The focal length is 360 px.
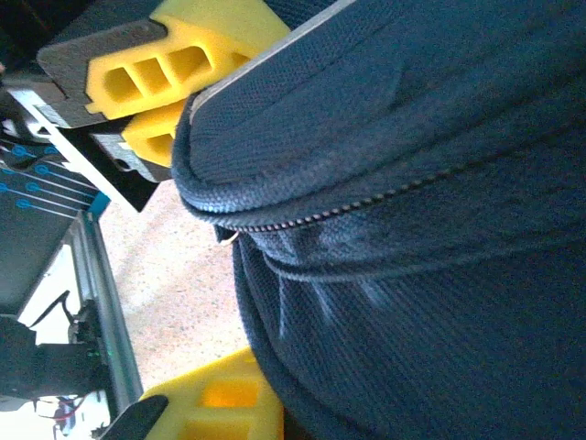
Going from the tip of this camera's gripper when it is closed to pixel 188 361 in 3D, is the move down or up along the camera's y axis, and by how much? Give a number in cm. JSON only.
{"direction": "down", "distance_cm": 10.5}

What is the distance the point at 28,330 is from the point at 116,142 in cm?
41.7

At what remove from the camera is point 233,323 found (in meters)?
0.337

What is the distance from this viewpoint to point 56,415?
1.586ft

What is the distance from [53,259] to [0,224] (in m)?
0.111

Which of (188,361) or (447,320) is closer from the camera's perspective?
(447,320)

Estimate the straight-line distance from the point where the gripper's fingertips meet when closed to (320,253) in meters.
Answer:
0.041

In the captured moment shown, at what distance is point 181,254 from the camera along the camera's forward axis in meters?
0.423

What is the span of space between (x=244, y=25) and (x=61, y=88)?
0.192 ft

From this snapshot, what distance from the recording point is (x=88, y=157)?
0.438ft

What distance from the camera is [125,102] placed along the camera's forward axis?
11.3 centimetres

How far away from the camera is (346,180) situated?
0.061m

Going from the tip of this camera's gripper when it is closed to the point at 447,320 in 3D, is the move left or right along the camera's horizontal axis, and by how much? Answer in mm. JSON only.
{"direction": "right", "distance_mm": 21}

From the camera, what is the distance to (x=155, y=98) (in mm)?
112

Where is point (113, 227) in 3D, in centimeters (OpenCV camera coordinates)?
(-28.6, 0.6, 56.3)

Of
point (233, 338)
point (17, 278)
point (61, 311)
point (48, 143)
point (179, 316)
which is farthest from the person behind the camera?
point (17, 278)

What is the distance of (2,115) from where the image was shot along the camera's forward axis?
136 millimetres

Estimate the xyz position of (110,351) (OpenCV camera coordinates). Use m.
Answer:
(-0.237, 0.164, 0.457)

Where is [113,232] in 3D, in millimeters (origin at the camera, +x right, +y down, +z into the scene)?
(-283, 14, 557)

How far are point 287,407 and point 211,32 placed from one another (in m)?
0.094

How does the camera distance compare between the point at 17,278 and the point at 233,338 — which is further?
the point at 17,278

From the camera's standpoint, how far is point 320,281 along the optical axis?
0.209 ft

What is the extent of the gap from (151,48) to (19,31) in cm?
5.8

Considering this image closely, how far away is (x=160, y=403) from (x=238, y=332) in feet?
0.914

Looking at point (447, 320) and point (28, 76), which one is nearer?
point (447, 320)

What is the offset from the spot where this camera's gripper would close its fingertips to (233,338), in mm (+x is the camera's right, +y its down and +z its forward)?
(-58, 72, 239)

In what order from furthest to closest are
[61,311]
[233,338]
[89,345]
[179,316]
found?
[61,311], [89,345], [179,316], [233,338]
